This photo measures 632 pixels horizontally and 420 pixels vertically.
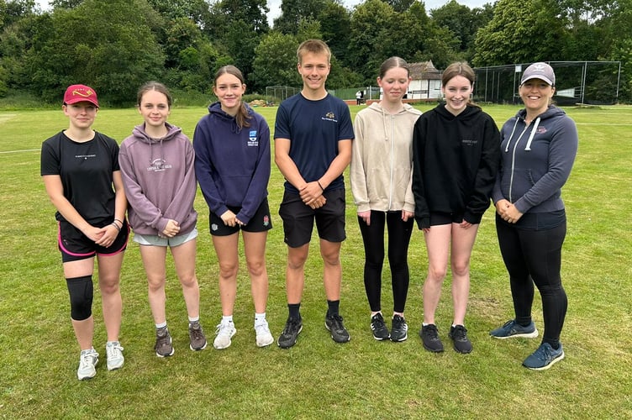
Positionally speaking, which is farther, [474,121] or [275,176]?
[275,176]

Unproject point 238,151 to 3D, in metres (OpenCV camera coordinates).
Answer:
(-0.60, -0.45, 3.42)

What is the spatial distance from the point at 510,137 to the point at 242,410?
106 inches

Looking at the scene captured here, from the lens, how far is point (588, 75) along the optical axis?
34625 millimetres

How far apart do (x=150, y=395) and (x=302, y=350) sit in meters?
1.15

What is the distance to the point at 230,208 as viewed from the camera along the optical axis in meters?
3.50

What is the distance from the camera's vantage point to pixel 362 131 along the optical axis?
3.48 m

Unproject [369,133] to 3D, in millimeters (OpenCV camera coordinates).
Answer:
(418, -595, 3449)

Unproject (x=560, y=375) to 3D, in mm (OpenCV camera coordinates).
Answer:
(1738, 1182, 3139)

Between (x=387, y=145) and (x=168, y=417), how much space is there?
2431mm

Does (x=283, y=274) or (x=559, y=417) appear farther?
(x=283, y=274)

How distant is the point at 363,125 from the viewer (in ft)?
11.4

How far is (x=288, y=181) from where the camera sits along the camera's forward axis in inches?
139

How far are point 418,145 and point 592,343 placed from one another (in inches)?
84.0

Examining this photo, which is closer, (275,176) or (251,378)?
(251,378)

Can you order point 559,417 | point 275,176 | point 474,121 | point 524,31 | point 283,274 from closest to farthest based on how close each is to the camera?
point 559,417, point 474,121, point 283,274, point 275,176, point 524,31

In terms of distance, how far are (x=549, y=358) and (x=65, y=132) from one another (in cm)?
386

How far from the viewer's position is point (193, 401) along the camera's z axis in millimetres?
2924

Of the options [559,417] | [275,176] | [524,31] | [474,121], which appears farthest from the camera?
[524,31]

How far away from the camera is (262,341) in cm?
359

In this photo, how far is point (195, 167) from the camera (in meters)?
3.44

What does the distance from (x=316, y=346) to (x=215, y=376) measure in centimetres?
83

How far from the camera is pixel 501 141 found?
11.0 feet
